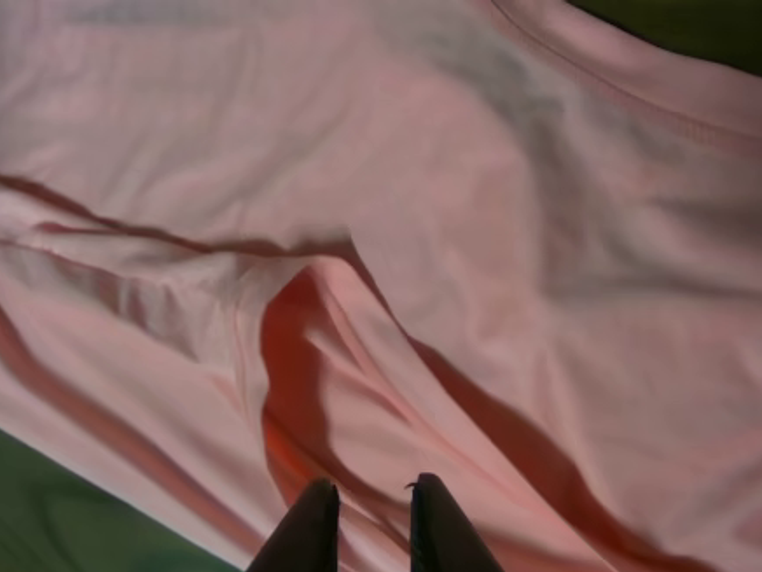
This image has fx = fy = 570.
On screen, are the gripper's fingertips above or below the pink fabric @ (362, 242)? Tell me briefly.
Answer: In the photo, the gripper's fingertips are below the pink fabric @ (362, 242).
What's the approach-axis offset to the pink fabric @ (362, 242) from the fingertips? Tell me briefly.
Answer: The axial distance from the jaws to the pink fabric @ (362, 242) is 5.7 inches.
